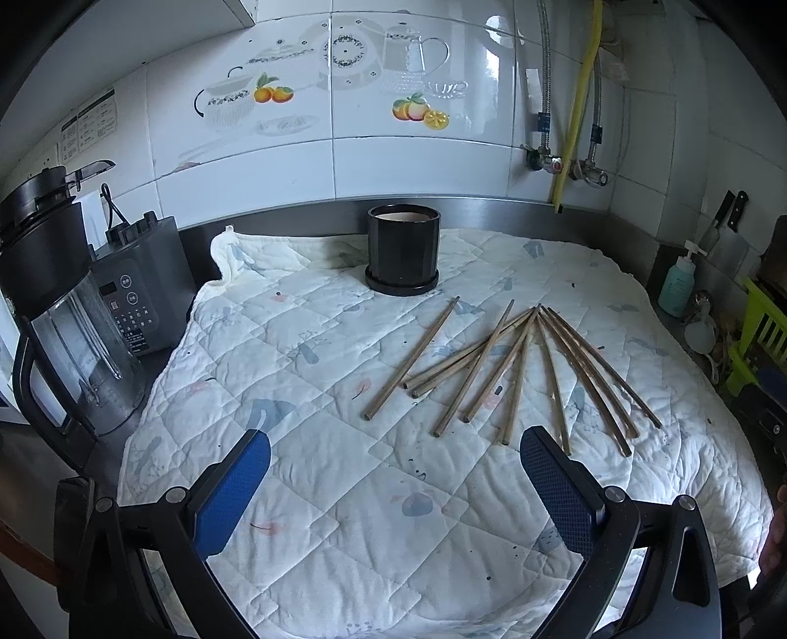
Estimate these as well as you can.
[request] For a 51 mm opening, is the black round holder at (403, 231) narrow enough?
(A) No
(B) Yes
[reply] (A) No
